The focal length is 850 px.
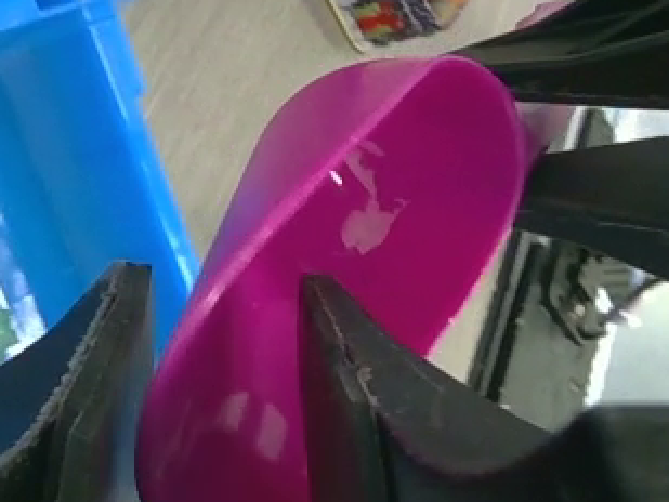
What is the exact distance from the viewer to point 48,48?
280 mm

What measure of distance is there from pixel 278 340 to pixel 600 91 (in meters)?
0.083

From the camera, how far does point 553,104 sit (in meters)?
0.189

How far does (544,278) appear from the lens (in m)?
0.640

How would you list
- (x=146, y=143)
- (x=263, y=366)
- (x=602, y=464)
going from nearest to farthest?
(x=602, y=464), (x=263, y=366), (x=146, y=143)

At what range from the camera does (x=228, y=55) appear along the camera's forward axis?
0.404 m

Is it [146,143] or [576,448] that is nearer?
[576,448]

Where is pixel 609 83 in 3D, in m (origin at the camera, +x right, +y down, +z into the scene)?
(0.055, -0.034, 0.176)

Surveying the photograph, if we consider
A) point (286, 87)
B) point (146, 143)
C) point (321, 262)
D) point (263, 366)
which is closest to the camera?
point (263, 366)

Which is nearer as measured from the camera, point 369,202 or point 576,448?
point 576,448

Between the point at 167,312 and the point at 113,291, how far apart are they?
0.615 ft

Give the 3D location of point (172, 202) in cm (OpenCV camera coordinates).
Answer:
(-5.8, -1.8, 30.0)

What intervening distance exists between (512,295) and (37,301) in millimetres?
393

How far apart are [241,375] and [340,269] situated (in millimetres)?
38

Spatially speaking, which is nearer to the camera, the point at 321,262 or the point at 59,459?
the point at 59,459

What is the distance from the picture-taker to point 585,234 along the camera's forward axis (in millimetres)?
195

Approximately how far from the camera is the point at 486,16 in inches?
24.19

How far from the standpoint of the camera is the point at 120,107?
0.931 ft

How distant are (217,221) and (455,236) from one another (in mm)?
210

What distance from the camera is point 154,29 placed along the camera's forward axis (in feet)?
1.205

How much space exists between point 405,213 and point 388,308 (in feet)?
0.075

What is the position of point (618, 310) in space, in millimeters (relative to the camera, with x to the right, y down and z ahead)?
(231, 47, 734)

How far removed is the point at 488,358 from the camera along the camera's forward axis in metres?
0.601
